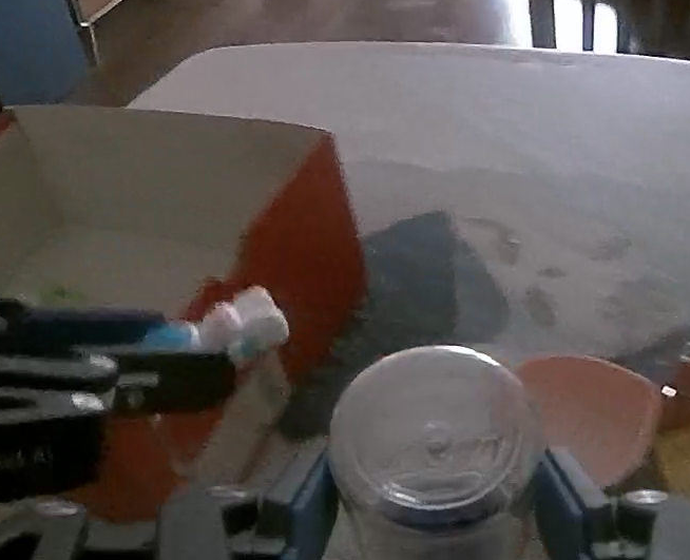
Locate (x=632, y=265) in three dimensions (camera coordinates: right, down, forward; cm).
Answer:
(17.0, -0.9, 44.6)

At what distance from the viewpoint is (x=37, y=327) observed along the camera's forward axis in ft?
0.721

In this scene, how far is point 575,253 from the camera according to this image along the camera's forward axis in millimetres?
462

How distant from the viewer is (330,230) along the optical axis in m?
0.430

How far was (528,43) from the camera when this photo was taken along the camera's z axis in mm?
2260

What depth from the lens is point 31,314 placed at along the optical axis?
0.221 m

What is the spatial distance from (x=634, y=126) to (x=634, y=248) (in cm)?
13.5

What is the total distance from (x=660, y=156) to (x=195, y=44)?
2409mm

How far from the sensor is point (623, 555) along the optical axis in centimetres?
9.4

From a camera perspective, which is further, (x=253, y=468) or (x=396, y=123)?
(x=396, y=123)

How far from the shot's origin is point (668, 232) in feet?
1.505

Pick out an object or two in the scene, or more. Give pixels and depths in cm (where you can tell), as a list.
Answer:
- pink heart-shaped dish [591, 408]: 33.9 cm
- clear-capped cylindrical bottle [438, 466]

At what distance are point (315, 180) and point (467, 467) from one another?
301 mm

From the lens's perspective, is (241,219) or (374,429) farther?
(241,219)

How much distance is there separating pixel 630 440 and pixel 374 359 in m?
0.160

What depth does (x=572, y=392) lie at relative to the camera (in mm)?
347

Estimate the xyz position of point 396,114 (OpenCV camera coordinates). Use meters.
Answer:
(0.039, -0.132, 0.618)

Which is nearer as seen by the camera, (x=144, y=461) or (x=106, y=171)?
(x=144, y=461)
